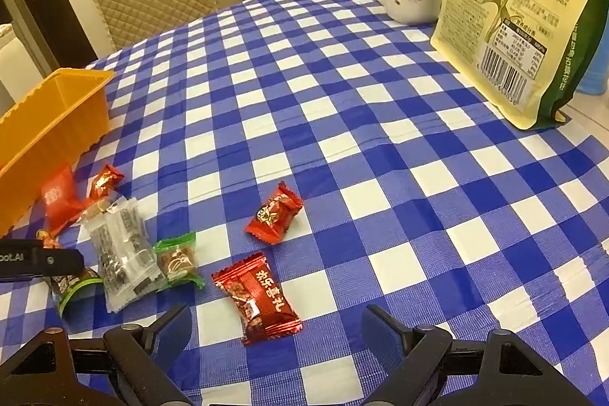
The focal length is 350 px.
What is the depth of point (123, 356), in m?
0.07
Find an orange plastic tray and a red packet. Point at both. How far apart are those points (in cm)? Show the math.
Orange plastic tray: at (62, 117), depth ≈ 28.6 cm
Red packet: at (268, 316), depth ≈ 18.3 cm
Gap in the image plane ≈ 26.1 cm
Depth gap = 28.6 - 18.3 = 10.3 cm
Straight-line distance = √(gap in the image plane² + depth gap²) = √(26.1² + 10.3²) = 28.1 cm
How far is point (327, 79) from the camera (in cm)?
32.8
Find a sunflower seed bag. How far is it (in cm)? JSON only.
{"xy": [524, 12], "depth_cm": 19.2}
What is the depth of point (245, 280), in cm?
19.7
